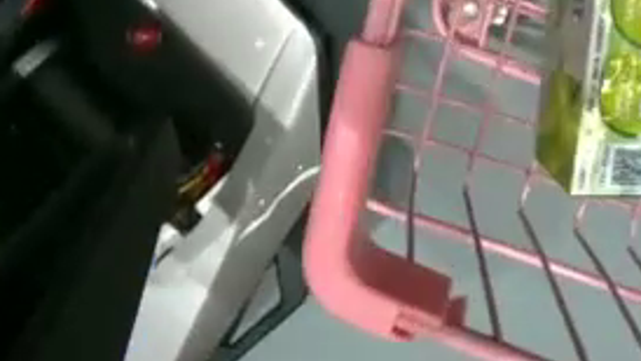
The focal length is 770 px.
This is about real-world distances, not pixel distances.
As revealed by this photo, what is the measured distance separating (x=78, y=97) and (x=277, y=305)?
30.5cm

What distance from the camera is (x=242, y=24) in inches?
28.29

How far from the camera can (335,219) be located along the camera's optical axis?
0.790ft

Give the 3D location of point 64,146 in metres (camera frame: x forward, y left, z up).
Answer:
(0.808, 0.255, 0.034)

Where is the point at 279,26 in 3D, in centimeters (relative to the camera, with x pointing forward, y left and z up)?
(71.1, 3.8, 13.9)

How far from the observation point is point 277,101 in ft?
2.406

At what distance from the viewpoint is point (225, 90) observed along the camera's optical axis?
738 millimetres

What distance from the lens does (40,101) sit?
0.805m

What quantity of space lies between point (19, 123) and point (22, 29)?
9.5 centimetres

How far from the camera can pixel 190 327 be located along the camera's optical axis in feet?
2.620

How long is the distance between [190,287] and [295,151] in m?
0.174

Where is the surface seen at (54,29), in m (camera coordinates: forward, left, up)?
(0.789, 0.259, 0.148)

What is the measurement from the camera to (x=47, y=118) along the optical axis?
0.808m

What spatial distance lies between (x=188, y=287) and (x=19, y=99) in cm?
25.5

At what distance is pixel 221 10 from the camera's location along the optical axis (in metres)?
0.720

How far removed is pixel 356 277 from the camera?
24.3cm
